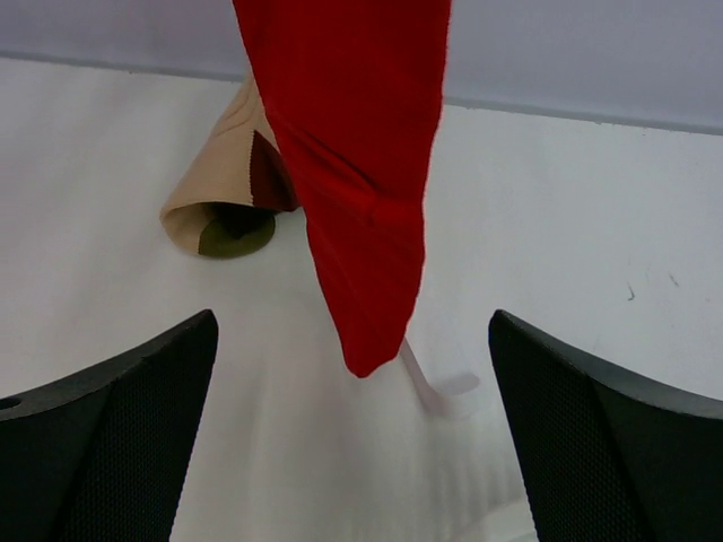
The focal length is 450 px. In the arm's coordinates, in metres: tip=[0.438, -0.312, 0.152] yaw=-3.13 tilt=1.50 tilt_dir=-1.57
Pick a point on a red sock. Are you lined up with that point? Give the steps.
Red sock: at (362, 169)
Going straight down, the gripper lands at: (333, 436)
Error right in the image ≈ -0.002 m
Error up in the image ≈ 0.028 m
Image right, in the arm's axes = (cos(yaw), sin(yaw)) = (cos(-3.13), sin(-3.13)) = (-1.000, -0.012)
Image up, in the arm's axes = (-sin(yaw), cos(yaw)) = (0.012, -1.000)
Move = error right × image right + error up × image up = -0.002 × (-1.000, -0.012) + 0.028 × (0.012, -1.000) = (0.002, -0.028) m
New position = tip + move = (0.438, -0.312) + (0.002, -0.028) = (0.440, -0.340) m
Distance to move = √(0.002² + (-0.028)²) = 0.028 m
Lined up (within 0.02 m)? 0.028 ≥ 0.02, so no
